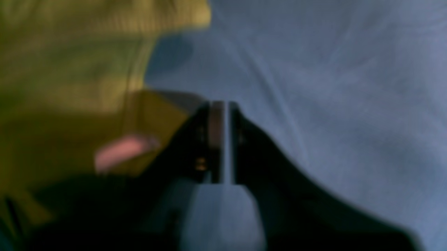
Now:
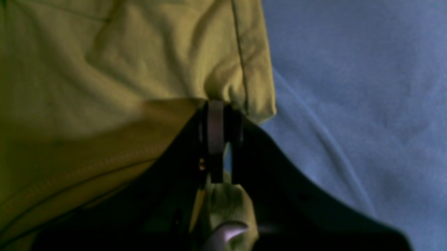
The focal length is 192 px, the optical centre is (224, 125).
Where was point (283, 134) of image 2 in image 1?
[225, 64]
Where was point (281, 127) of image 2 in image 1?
[224, 56]
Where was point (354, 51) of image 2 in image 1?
out of view
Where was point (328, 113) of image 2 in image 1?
[273, 48]
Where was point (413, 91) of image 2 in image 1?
[361, 33]
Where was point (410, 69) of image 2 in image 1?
[362, 11]
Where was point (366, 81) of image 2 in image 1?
[315, 18]
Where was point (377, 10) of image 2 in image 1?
out of view
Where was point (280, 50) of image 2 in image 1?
out of view
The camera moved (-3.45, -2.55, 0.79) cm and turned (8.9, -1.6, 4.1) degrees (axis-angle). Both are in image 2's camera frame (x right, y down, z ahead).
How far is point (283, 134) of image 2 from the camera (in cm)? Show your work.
Match in image 1: (225, 64)
Lens distortion: small
Corrected for the turn = (225, 64) rotated by (-8.9, 1.6, -4.1) degrees = (227, 95)
Disparity in x = 227 - 283 = -56 px
Pixels from centre = 227 - 224 = 3 px
Depth = (focal length × move right - pixels from centre × move ahead) / disparity = (192 × (-3.45) - 3 × 0.79) / (-56) = (-662.4 - 2.37) / (-56) = -664.77 / (-56) = 11.9 cm
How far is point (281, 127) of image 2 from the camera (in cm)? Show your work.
Match in image 1: (224, 56)
Lens distortion: small
Corrected for the turn = (224, 56) rotated by (-8.9, 1.6, -4.1) degrees = (226, 88)
Disparity in x = 226 - 281 = -55 px
Pixels from centre = 226 - 224 = 2 px
Depth = (focal length × move right - pixels from centre × move ahead) / disparity = (192 × (-3.45) - 2 × 0.79) / (-55) = (-662.4 - 1.58) / (-55) = -663.98 / (-55) = 12.1 cm
